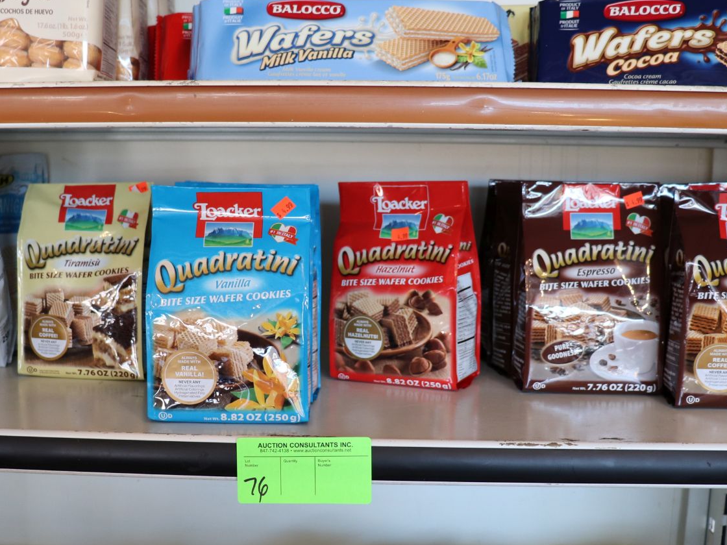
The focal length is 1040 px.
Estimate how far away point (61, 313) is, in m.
0.912
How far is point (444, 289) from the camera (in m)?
0.871
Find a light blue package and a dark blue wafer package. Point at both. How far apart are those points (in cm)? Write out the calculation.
Light blue package: pixel (350, 41), depth ≈ 79.3 cm
Dark blue wafer package: pixel (707, 40), depth ≈ 79.4 cm
Difference across the image ≈ 27.4 cm
Depth difference = 79.4 - 79.3 = 0.1 cm
Distance = sqrt(difference across the image^2 + depth difference^2) = sqrt(27.4^2 + 0.1^2) = 27.4 cm
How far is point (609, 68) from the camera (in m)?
0.803
